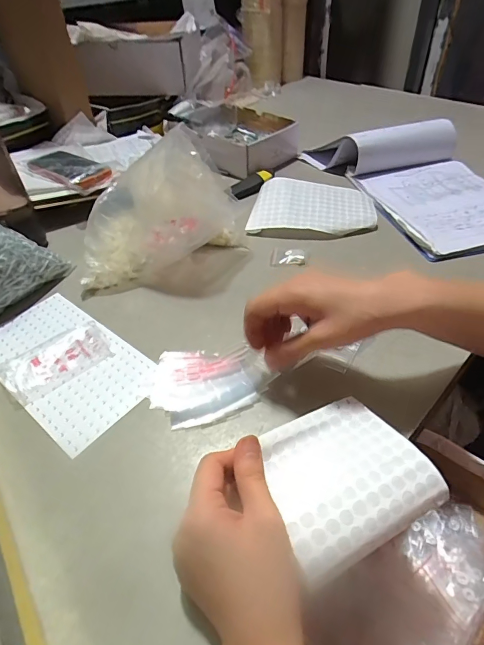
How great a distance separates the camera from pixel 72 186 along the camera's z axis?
635 millimetres

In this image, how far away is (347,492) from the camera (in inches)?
11.16

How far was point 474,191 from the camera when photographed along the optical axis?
0.66m

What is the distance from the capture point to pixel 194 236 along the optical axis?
1.818 feet

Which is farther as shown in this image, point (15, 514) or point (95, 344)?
point (95, 344)

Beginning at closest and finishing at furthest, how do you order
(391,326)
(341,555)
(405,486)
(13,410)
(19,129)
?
1. (341,555)
2. (405,486)
3. (391,326)
4. (13,410)
5. (19,129)

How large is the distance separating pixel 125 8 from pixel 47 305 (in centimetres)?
78.6

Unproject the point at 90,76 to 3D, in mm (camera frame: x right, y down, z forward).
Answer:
(-325, -530, 829)

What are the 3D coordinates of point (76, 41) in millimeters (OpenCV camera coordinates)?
(-335, -568, 780)

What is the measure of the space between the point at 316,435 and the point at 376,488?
0.06 metres

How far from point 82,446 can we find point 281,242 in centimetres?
39.6

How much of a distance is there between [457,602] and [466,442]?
598 millimetres

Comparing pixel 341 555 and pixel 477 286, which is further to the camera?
pixel 477 286

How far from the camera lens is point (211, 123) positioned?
826mm

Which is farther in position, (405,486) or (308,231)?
(308,231)

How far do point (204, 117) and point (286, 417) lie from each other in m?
0.70

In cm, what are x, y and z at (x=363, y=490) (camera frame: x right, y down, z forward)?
(8.9, 12.4, 28.4)

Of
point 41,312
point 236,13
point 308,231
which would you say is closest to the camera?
point 41,312

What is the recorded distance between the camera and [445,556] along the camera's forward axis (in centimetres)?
37.2

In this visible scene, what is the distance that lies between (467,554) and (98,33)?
1035 millimetres

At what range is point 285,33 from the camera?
1169 millimetres

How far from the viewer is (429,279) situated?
336mm

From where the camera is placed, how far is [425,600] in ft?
1.14
